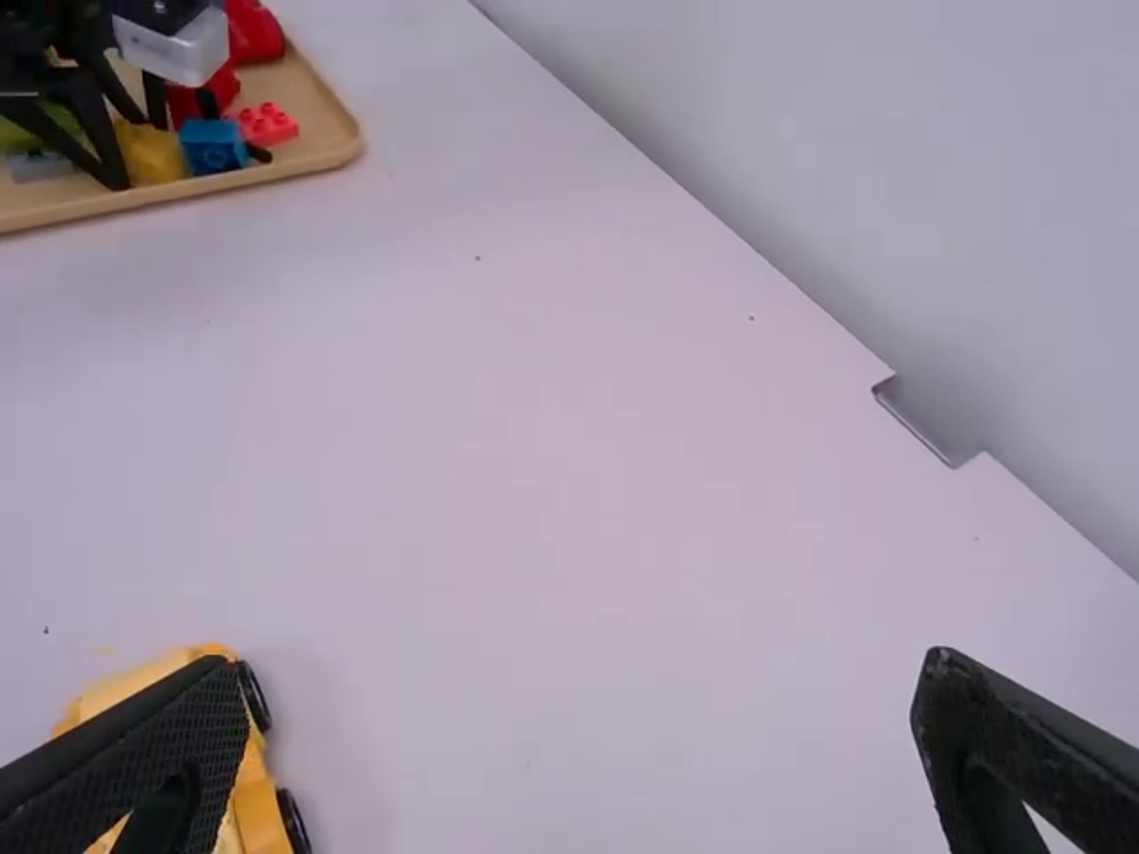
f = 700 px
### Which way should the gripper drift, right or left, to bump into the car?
left

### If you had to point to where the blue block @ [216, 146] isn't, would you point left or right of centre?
right

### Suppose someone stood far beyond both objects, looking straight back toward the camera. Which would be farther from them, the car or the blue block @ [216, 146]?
the car

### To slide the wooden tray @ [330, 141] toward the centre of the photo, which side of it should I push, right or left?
left

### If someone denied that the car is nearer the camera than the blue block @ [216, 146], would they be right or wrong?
wrong

